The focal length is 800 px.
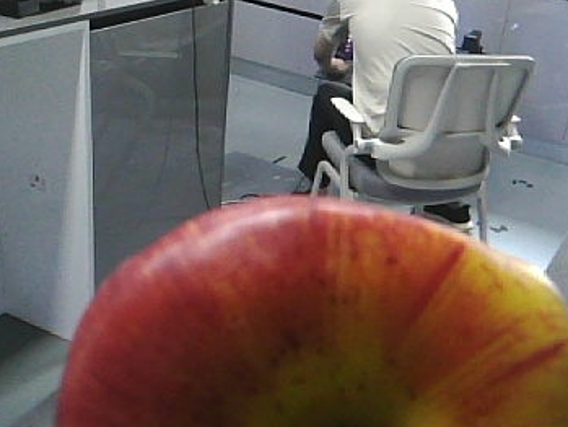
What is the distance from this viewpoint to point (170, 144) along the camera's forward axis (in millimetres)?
2318

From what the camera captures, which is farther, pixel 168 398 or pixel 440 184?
pixel 440 184

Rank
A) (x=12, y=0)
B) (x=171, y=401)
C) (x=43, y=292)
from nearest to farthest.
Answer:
(x=171, y=401) < (x=12, y=0) < (x=43, y=292)

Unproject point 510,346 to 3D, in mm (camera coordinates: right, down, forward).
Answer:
(26, 15, 92)

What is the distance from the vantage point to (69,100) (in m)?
1.96

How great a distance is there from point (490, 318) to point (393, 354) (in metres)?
0.01

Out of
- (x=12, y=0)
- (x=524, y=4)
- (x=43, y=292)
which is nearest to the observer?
(x=12, y=0)

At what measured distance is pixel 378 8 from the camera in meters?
2.49

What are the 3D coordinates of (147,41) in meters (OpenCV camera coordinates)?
(-0.346, -0.437, 2.083)

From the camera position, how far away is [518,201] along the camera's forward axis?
3426mm

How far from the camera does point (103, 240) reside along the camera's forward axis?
2190 millimetres

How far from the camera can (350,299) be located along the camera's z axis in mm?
93

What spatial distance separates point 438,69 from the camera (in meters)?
2.15

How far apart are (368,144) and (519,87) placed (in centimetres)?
46.5

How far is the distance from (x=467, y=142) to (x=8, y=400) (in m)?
1.42

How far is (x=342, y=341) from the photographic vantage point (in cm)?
9.3

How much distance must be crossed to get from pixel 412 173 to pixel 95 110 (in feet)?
3.06

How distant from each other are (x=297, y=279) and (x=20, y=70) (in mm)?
2028

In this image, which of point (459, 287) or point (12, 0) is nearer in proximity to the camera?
point (459, 287)

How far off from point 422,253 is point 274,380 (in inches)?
0.90

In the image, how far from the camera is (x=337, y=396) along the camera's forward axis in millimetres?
93

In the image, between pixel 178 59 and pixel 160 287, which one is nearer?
pixel 160 287

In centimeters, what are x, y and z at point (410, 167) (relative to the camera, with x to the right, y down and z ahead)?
(37.5, -13.8, 236.4)
